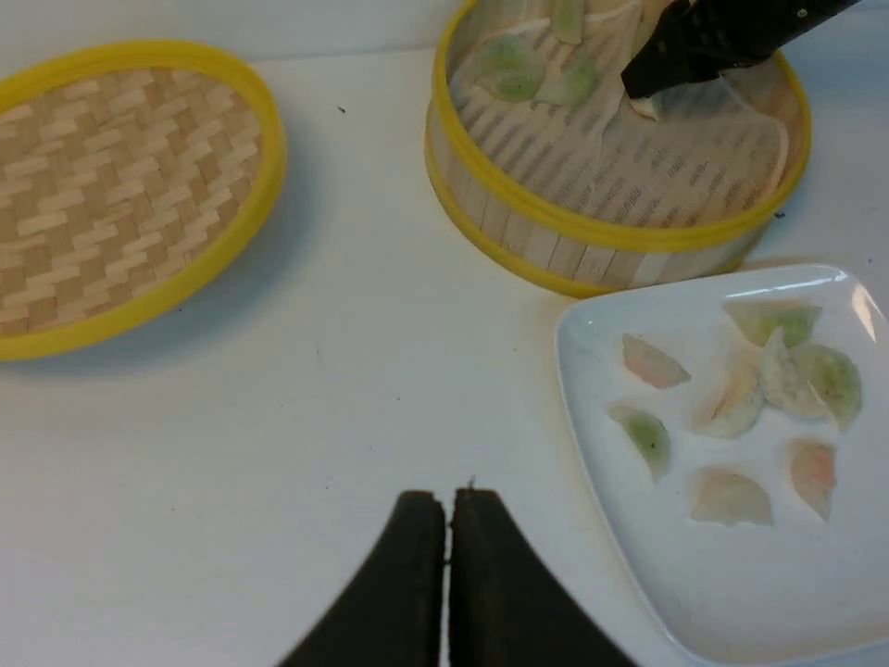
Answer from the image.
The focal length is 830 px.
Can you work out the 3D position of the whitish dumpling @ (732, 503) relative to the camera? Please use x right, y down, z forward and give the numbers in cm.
(17.6, 9.4, 49.6)
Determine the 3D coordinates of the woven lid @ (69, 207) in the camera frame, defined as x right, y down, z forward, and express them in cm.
(-23.5, -8.8, 54.1)
